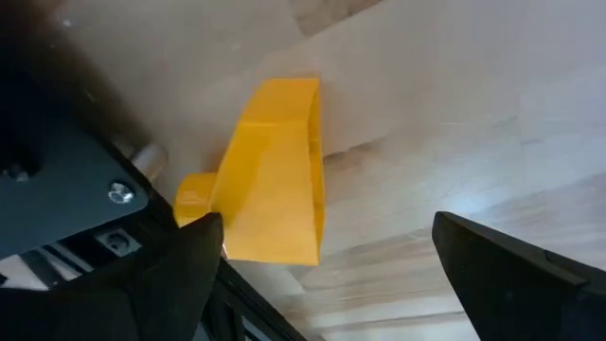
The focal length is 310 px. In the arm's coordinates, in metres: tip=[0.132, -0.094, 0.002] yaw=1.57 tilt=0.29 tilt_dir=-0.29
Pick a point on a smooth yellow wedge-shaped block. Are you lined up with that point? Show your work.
Smooth yellow wedge-shaped block: pixel (276, 190)
Where the gripper would land: (334, 181)
Offset right in the image ~ -0.018 m
Offset up in the image ~ 0.021 m (measured parallel to the ground, though from here the point appears below the landing spot)
Image right, in the arm's axes = (cos(yaw), sin(yaw)) = (cos(1.57), sin(1.57)) = (0.001, 1.000)
Image up, in the arm's axes = (-sin(yaw), cos(yaw)) = (-1.000, 0.001)
Move = offset right * image right + offset up * image up = -0.018 * (0.001, 1.000) + 0.021 * (-1.000, 0.001) = (-0.021, -0.018) m
Goal = tip + move = (0.132, -0.094) + (-0.021, -0.018) = (0.111, -0.112) m
Length of the move = sqrt((-0.021)**2 + (-0.018)**2) = 0.028 m
Lined up (within 0.02 m)? 0.028 >= 0.02, so no
